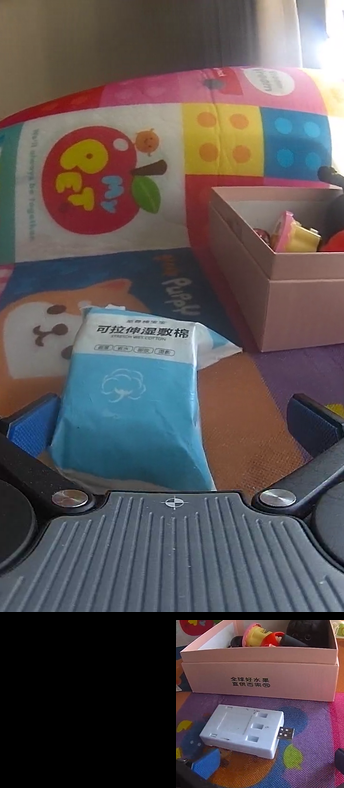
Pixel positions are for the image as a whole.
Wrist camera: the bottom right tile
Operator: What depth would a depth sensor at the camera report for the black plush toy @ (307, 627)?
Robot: 246 mm
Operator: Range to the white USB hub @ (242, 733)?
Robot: 161 mm
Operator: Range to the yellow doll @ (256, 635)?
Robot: 286 mm
